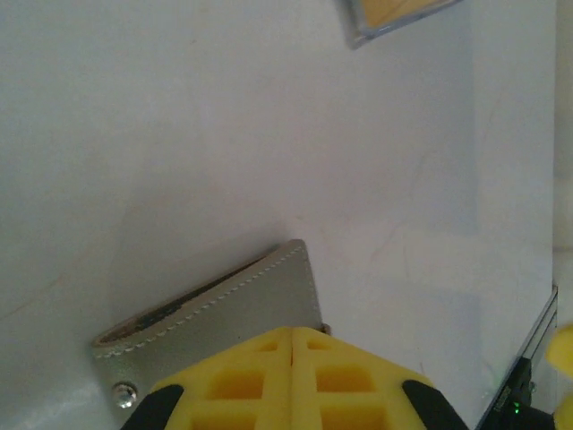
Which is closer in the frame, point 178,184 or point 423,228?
point 178,184

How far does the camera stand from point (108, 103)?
0.100m

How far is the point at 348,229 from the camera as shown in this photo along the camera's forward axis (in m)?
0.181

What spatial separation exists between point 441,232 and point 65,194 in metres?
0.242

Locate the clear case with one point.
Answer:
(394, 11)

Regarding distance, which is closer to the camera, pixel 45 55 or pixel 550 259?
pixel 45 55

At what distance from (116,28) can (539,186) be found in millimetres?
536

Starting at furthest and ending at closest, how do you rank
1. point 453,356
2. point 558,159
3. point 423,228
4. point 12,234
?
point 558,159 → point 453,356 → point 423,228 → point 12,234

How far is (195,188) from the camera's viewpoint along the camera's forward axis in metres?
0.120

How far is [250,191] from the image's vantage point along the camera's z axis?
136 millimetres

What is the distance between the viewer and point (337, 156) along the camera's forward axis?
0.172m

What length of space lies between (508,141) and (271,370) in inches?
15.45

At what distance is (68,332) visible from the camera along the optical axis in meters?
0.096

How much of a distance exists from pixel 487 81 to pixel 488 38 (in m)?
0.038

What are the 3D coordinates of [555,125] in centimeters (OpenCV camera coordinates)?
(40.9, -13.5, 53.1)

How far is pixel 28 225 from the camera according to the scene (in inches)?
3.48

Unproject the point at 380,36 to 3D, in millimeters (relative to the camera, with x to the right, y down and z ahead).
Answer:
(52, -98, 192)

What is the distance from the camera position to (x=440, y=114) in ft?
0.811
